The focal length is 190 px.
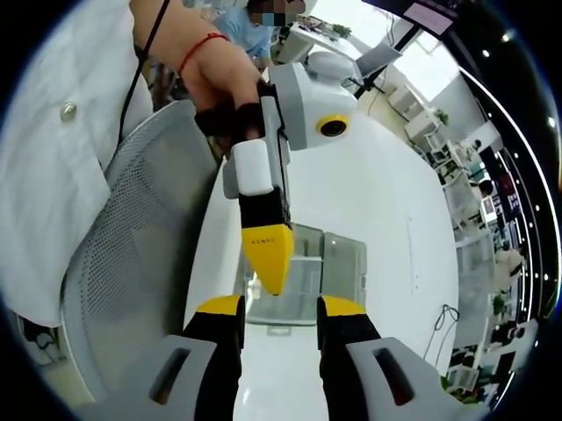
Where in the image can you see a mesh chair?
(133,254)

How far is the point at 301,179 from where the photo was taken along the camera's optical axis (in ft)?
1.28

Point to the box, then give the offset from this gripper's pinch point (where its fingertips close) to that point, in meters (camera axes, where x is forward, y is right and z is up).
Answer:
(307, 276), offset (0.178, 0.041, -0.044)

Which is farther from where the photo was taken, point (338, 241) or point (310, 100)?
point (338, 241)

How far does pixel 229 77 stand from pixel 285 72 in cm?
4.3

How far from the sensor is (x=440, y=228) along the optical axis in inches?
25.09

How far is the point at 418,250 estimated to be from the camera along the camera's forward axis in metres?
0.49

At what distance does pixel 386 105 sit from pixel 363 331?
187.79 inches

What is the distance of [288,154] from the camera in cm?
17.6

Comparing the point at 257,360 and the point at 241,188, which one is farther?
the point at 257,360

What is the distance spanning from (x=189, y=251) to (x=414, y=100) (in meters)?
5.11

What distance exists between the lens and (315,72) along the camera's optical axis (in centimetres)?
10.9

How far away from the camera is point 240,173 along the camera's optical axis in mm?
100

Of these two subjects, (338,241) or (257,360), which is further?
(338,241)

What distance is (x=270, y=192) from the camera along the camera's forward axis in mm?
103

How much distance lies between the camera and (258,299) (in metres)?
0.27

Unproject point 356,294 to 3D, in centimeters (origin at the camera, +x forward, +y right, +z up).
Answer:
(31.6, 14.6, -15.4)

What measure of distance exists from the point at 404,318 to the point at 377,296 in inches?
6.12

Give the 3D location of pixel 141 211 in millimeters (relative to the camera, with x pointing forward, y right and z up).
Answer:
(187, -177, 4)
